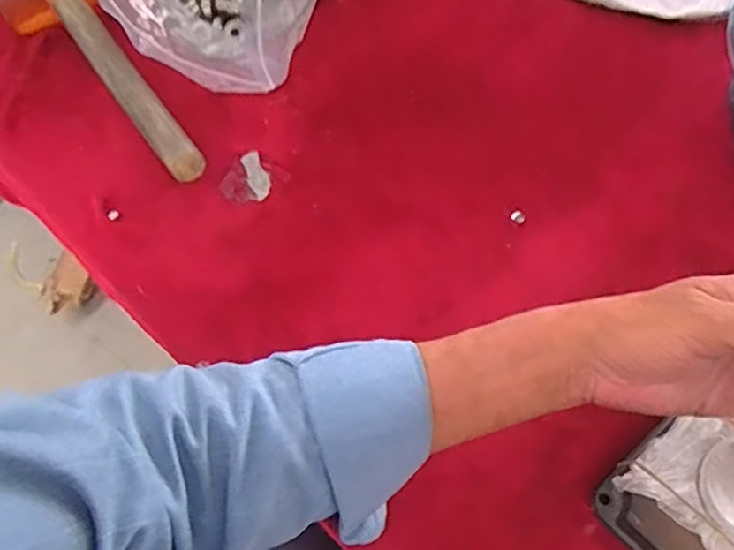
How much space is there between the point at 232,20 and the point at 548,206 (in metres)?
0.33

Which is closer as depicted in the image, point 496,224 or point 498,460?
point 498,460

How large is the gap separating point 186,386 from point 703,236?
1.259ft

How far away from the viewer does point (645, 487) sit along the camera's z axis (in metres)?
0.35

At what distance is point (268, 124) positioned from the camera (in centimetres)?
56.6

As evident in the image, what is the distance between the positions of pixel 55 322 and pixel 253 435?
1272mm

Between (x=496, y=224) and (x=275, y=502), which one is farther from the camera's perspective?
(x=496, y=224)

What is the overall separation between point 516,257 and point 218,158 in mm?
258

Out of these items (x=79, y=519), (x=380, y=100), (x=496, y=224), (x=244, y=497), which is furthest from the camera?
(x=380, y=100)

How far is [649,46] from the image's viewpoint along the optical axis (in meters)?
0.55

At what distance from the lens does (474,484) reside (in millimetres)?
404

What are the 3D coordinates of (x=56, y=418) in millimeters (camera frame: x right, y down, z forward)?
(-142, 68, 304)

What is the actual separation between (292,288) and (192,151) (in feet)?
0.48

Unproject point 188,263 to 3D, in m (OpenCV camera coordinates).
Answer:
(-0.137, -0.006, 0.519)

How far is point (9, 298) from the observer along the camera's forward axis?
1.49 metres

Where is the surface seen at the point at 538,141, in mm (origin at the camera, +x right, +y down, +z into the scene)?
(141, -106, 523)

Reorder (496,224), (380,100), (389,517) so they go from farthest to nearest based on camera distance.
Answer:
(380,100) → (496,224) → (389,517)

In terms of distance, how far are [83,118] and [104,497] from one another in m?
0.41

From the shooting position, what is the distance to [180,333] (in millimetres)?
500

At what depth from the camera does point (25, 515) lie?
256 millimetres

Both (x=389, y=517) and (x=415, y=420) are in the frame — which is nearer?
(x=415, y=420)

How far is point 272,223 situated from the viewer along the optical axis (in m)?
0.53

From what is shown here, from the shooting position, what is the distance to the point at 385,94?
572 millimetres
